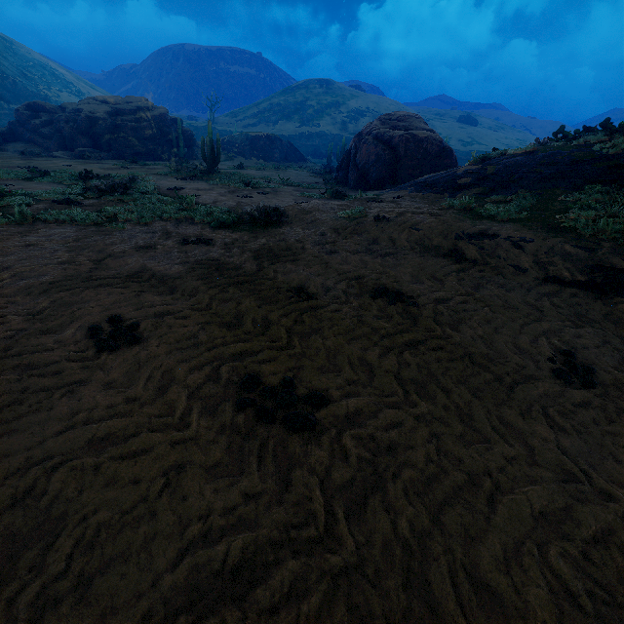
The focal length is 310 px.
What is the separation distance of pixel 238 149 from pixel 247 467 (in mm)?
42188

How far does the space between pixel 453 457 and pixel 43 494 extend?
281cm

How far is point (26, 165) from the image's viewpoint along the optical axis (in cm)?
1694

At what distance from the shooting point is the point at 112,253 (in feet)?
19.4

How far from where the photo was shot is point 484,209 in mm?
7652

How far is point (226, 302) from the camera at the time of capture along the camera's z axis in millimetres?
4414

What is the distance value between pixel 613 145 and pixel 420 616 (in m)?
12.5

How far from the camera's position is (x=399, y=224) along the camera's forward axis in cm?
742

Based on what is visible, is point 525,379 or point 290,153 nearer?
point 525,379

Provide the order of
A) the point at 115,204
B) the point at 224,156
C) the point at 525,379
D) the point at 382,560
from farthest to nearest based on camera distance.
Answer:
the point at 224,156
the point at 115,204
the point at 525,379
the point at 382,560

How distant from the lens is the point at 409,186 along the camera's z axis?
1318cm

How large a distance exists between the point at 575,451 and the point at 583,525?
0.70 meters

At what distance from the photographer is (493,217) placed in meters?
7.28

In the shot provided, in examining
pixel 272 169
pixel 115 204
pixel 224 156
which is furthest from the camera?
pixel 224 156

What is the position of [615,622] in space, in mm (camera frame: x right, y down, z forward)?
(1566, 1601, 1608)

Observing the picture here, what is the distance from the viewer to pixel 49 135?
999 inches

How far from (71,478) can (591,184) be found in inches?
459

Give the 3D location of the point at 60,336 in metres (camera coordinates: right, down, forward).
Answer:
(-2.73, 0.27, 3.39)

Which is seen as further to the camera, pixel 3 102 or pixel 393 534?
pixel 3 102

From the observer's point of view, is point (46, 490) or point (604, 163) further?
point (604, 163)

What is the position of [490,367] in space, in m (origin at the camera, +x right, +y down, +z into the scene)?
(1.95, 0.60, 3.40)

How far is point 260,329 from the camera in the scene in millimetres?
3830

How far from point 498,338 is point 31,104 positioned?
129ft
